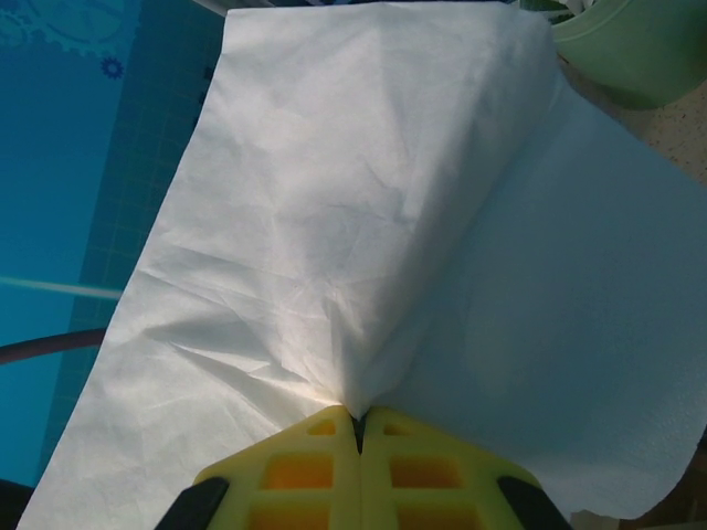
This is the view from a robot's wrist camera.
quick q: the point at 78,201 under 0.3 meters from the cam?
no
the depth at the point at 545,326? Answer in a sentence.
The depth is 0.124 meters.
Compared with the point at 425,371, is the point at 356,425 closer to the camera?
yes
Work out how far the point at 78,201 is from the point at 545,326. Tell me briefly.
Approximately 0.673 meters.
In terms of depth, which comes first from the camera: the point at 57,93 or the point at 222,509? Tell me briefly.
Closer: the point at 222,509
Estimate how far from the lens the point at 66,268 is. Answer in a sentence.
It's about 0.606 meters away.
